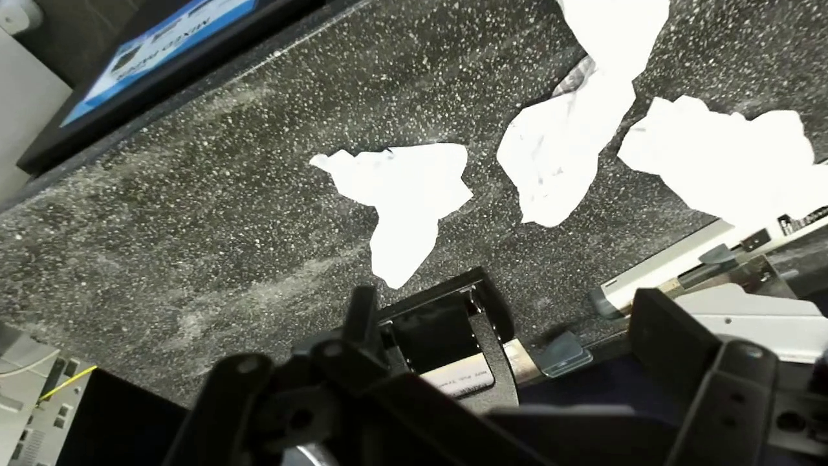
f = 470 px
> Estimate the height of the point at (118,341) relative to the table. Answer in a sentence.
The point at (118,341) is 0.0cm above the table.
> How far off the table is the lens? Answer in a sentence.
The lens's height over the table is 34.3cm.
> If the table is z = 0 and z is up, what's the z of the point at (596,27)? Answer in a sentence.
Measured up from the table, the point at (596,27) is at 3.5cm.
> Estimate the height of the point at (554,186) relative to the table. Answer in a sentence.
Measured up from the table, the point at (554,186) is at 2.4cm.
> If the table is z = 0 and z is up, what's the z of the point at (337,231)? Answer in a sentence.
Relative to the table, the height of the point at (337,231) is 0.0cm.
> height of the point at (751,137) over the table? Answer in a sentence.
The point at (751,137) is 1.7cm above the table.
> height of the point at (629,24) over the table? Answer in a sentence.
Measured up from the table, the point at (629,24) is at 3.4cm.
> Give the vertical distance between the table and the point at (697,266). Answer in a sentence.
The point at (697,266) is 1.8cm above the table.
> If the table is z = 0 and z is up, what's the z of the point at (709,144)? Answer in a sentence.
The point at (709,144) is 2.6cm above the table.
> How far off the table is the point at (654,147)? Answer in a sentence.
Relative to the table, the height of the point at (654,147) is 2.2cm.
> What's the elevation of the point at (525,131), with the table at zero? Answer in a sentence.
Measured up from the table, the point at (525,131) is at 1.7cm.
